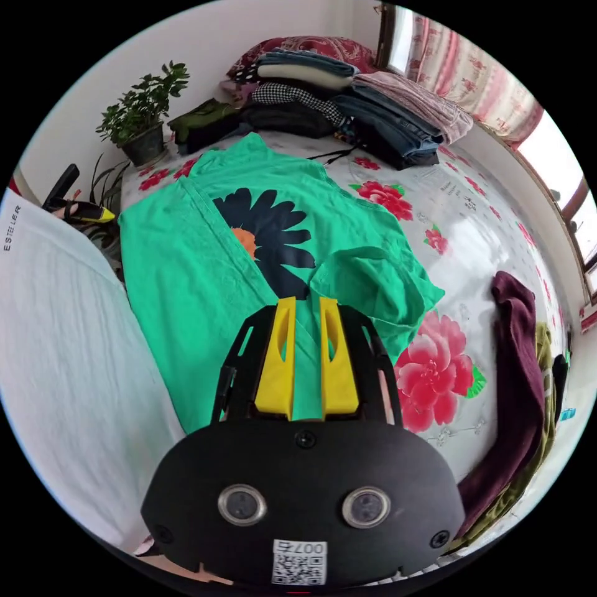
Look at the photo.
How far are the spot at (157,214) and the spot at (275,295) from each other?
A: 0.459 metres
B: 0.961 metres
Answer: A
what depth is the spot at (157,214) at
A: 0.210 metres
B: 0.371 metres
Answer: B
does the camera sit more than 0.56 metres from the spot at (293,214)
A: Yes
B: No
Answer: B
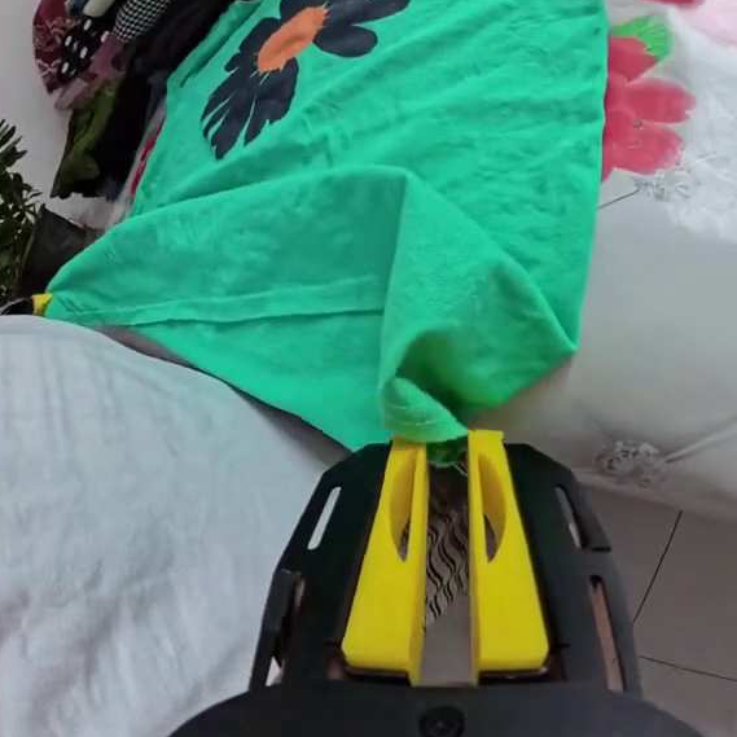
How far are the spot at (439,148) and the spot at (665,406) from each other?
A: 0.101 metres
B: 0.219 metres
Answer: B
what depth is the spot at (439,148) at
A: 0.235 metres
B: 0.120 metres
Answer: A
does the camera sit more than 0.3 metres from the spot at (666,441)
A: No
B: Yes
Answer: A
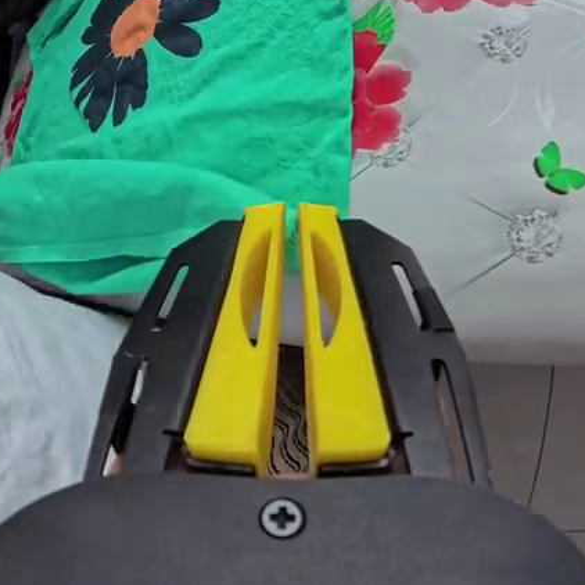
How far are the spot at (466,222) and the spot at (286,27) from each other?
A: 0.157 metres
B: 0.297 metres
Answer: B
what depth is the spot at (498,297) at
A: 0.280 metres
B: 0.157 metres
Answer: A
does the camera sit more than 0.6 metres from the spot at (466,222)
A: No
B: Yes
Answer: A
